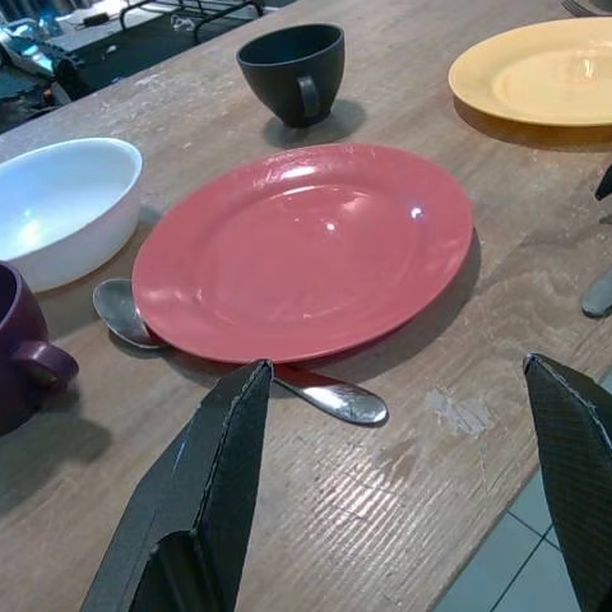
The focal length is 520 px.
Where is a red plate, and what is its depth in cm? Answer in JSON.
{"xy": [297, 258], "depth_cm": 32.9}
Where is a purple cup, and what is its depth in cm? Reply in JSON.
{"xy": [0, 366], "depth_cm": 24.2}
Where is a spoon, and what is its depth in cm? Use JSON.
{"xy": [346, 400], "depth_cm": 24.9}
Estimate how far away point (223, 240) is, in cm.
35.6
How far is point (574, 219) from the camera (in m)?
0.315
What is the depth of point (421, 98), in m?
0.472
